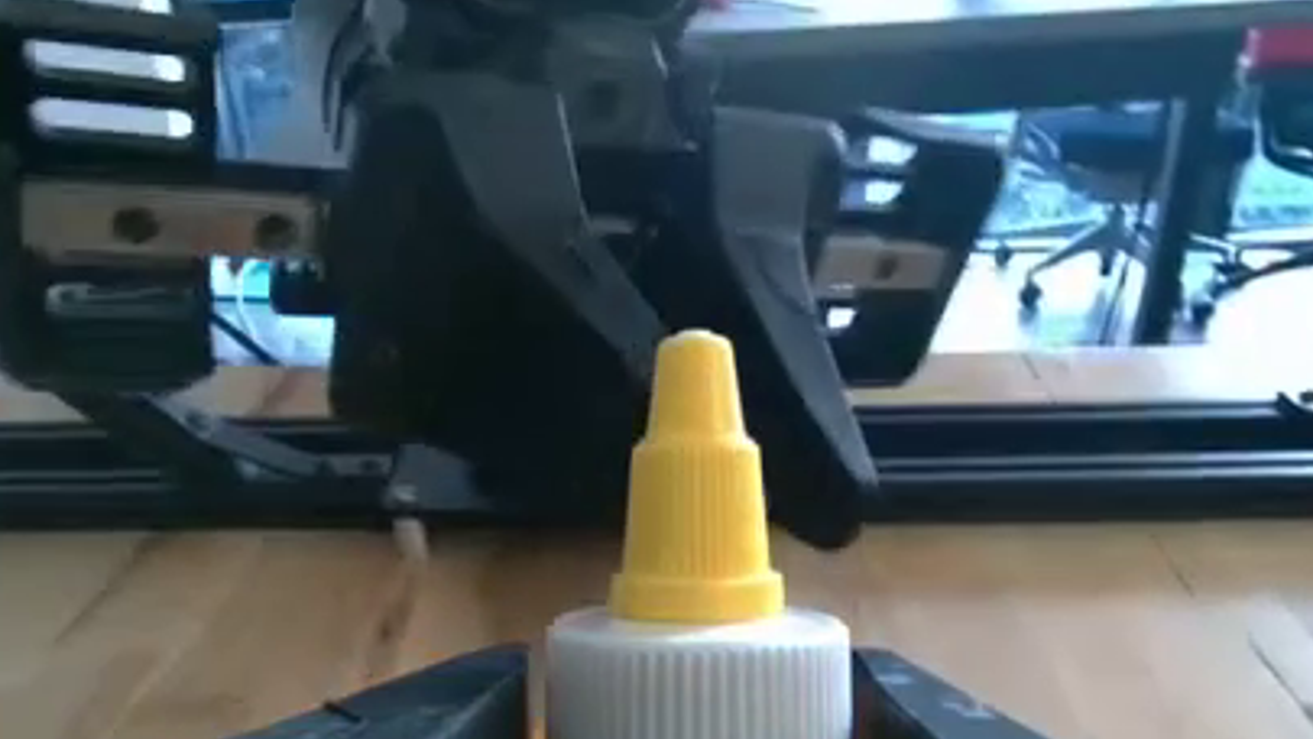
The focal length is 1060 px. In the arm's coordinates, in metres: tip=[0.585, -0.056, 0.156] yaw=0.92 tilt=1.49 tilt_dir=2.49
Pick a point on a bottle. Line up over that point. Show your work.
Bottle: at (695, 688)
Going straight down, the gripper lands at: (701, 689)
Gap right in the picture ≈ -0.002 m
Gap up in the picture ≈ -0.019 m
Picture right, in the arm's axes = (cos(yaw), sin(yaw)) = (cos(0.92), sin(0.92)) = (0.606, 0.796)
Picture up, in the arm's axes = (-sin(yaw), cos(yaw)) = (-0.796, 0.606)
Move = gap right * picture right + gap up * picture up = -0.002 * (0.606, 0.796) + (-0.019) * (-0.796, 0.606) = (0.014, -0.013) m
Goal = tip + move = (0.585, -0.056) + (0.014, -0.013) = (0.599, -0.069) m
Distance to move = sqrt(0.014^2 + (-0.013)^2) = 0.019 m
Lined up to begin with (within 0.02 m)? 0.019 < 0.02, so yes
